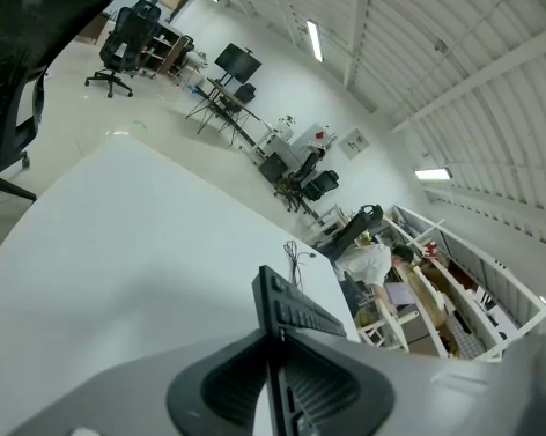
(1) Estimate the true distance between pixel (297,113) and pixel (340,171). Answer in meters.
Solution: roughly 1.66 m
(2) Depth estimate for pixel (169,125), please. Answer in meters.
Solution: roughly 1.99 m
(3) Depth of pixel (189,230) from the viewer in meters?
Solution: roughly 0.28 m
